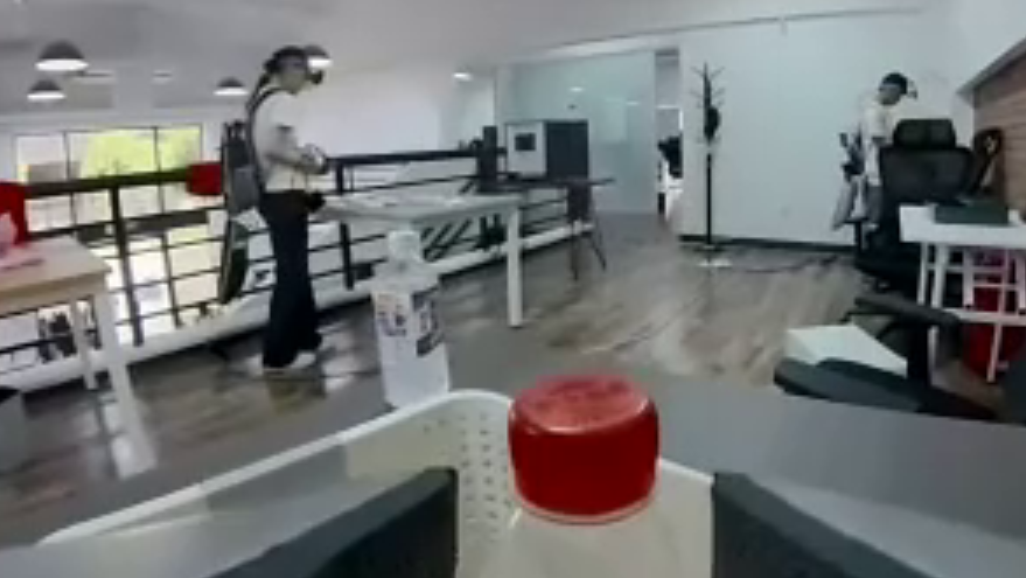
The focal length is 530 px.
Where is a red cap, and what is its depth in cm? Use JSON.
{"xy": [583, 436], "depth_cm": 10.0}
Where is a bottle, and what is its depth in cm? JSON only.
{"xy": [404, 292], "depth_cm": 55.0}
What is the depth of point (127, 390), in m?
1.353
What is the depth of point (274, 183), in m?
2.506
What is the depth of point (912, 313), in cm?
116.1
